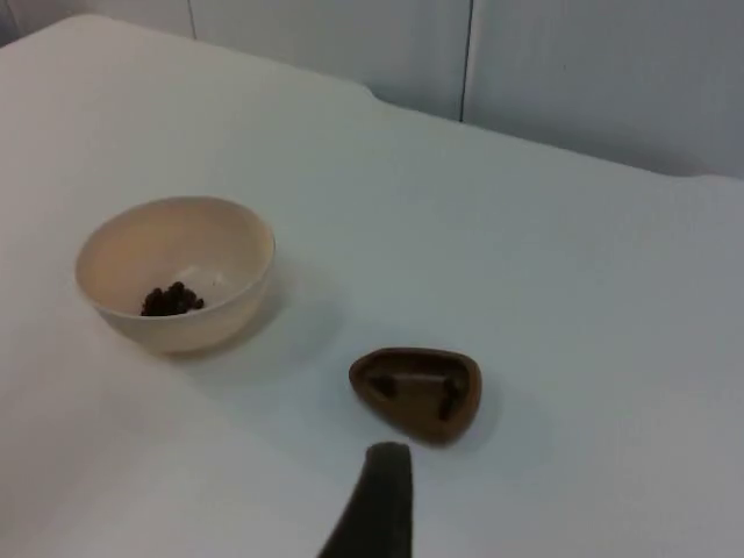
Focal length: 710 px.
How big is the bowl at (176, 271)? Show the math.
Real size ≈ 14.2 cm
Edge pixels: (74, 275), (272, 275)
Size in the image = 272 - 74 = 198 px
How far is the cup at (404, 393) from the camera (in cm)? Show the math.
Real size ≈ 9.0 cm
Edge pixels: (354, 389), (480, 401)
Size in the image = √((480 - 354)² + (401 - 389)²) = 127 px
Depth = focal length · real size / size in the image = 710 · 9.0 / 127 = 50.3 cm
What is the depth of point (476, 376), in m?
0.50
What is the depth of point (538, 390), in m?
0.52
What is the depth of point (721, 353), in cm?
54.6
